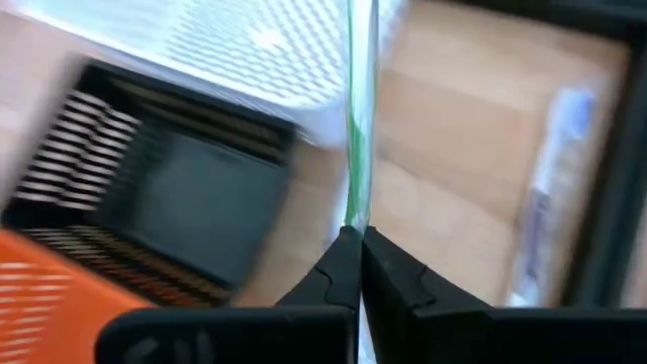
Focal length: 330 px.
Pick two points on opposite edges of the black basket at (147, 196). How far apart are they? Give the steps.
True span ≈ 14.3 cm
Opposite edges: (51, 127), (265, 234)
Span in the image = √((265 − 51)² + (234 − 127)²) = 239 px
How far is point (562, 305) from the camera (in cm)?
17.1
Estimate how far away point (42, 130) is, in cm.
18.9
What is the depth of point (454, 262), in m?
0.189
